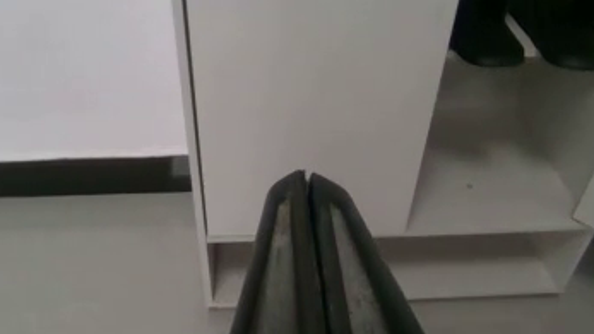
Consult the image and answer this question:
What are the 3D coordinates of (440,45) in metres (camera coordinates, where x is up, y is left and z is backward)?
(0.129, -0.152, -0.624)

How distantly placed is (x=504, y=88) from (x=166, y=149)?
2.051 ft

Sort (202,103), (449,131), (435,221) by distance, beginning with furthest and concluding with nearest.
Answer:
1. (449,131)
2. (435,221)
3. (202,103)

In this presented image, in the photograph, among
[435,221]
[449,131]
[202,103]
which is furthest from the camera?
[449,131]

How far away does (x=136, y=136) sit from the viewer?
1.016m

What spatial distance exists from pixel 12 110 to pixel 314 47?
62.3 cm

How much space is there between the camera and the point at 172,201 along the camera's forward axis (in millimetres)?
1061

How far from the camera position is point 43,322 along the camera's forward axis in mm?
842

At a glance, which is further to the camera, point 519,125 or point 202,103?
point 519,125

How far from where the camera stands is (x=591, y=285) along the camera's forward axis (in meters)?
0.959

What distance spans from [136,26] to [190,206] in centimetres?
33.7

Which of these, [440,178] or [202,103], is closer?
[202,103]

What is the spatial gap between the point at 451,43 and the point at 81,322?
673 mm

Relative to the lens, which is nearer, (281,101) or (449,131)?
(281,101)

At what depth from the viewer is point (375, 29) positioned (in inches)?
23.86

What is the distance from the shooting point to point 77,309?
2.837 ft

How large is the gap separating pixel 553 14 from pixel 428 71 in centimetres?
25.1

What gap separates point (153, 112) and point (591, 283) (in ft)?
2.647

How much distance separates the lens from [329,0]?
58.1cm

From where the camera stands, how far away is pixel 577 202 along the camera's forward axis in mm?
849

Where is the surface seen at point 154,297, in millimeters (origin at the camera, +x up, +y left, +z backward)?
(-212, 233, -890)

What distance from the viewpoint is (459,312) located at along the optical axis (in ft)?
2.954

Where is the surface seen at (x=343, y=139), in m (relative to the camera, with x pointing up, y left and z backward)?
(0.032, -0.053, -0.685)
